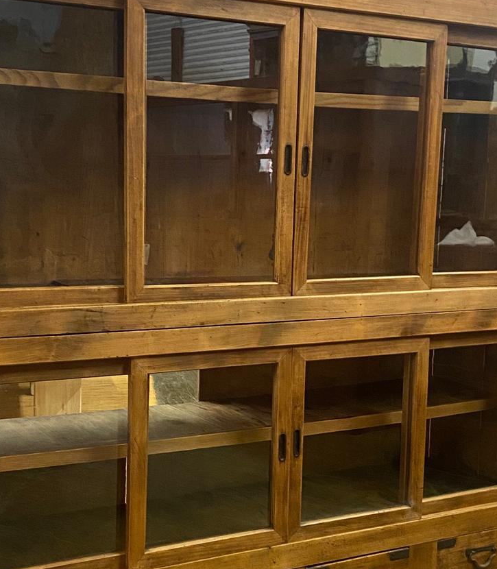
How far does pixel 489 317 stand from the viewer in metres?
2.27

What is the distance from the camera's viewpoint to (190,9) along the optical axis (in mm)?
1834

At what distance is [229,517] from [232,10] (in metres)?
1.20

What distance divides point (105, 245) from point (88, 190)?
13cm

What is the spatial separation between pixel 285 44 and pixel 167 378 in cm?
82

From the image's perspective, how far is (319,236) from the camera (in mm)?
2180

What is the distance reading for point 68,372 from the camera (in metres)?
1.80

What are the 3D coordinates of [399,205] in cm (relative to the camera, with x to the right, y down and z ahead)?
(40, -21, 221)

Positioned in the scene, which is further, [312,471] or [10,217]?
[312,471]

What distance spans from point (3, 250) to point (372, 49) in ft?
3.35

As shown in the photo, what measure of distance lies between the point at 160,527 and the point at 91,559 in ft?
0.61

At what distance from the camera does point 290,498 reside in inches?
81.3

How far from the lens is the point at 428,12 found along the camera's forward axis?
209 cm

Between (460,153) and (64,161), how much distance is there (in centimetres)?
106

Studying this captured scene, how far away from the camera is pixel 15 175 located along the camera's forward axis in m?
1.79

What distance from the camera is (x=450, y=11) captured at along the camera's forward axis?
212cm

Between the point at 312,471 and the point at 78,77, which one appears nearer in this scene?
the point at 78,77

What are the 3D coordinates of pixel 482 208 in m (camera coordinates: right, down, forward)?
(0.64, -0.21, 2.30)

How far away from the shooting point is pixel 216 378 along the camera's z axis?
2016 mm

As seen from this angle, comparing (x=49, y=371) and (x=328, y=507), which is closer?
(x=49, y=371)

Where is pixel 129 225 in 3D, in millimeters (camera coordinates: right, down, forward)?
(-262, -129, 1826)
